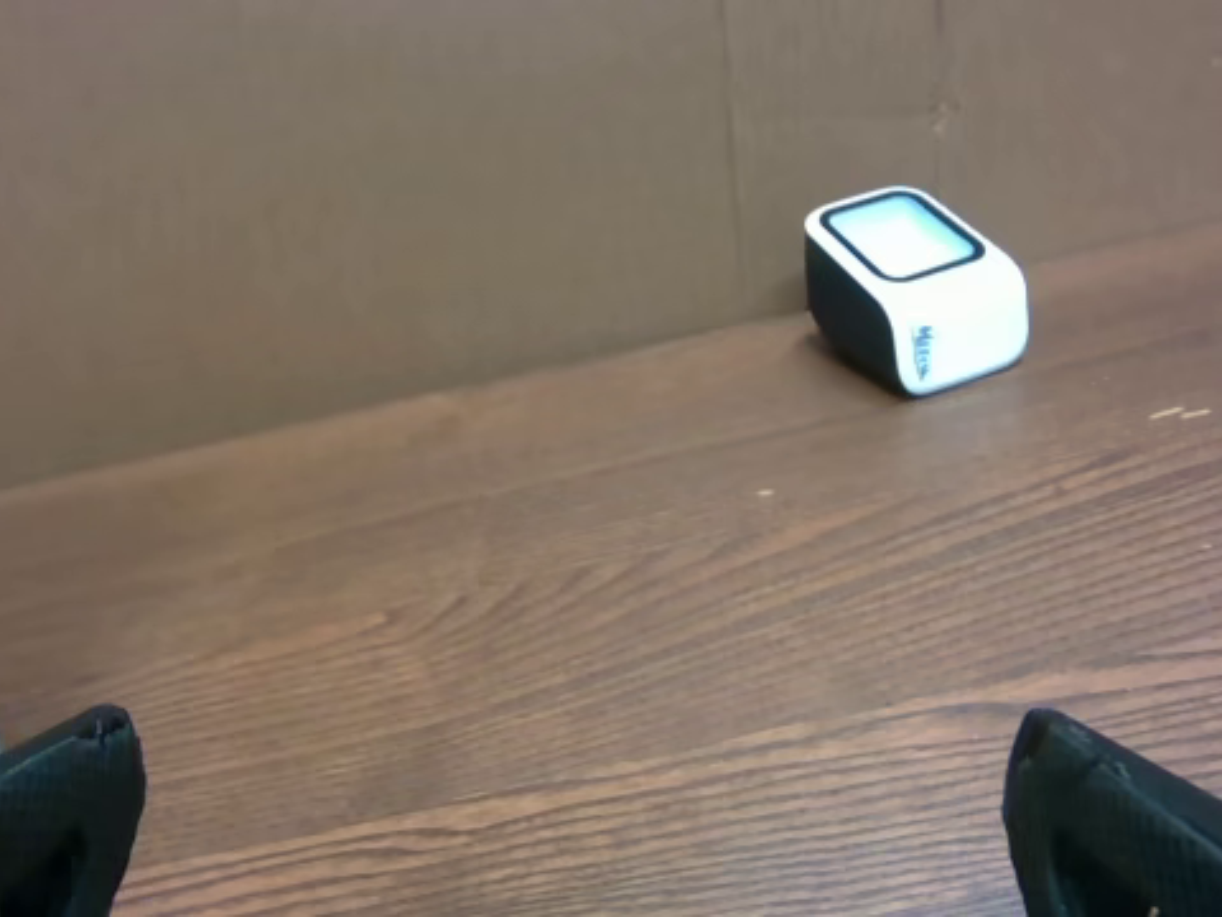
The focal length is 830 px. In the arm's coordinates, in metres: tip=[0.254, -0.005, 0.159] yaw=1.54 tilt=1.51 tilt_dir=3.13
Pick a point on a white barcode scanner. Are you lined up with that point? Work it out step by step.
White barcode scanner: at (920, 296)
Spot straight below the gripper: below the image
Error right in the image ≈ 0.179 m
Error up in the image ≈ 0.378 m
Image right, in the arm's axes = (cos(yaw), sin(yaw)) = (cos(1.54), sin(1.54)) = (0.031, 1.000)
Image up, in the arm's axes = (-sin(yaw), cos(yaw)) = (-1.000, 0.031)
Move = error right * image right + error up * image up = 0.179 * (0.031, 1.000) + 0.378 * (-1.000, 0.031) = (-0.372, 0.191) m
Goal = tip + move = (0.254, -0.005) + (-0.372, 0.191) = (-0.118, 0.186) m
Distance to move = sqrt((-0.372)^2 + 0.191^2) = 0.418 m
Lined up (within 0.02 m)? 0.418 >= 0.02, so no
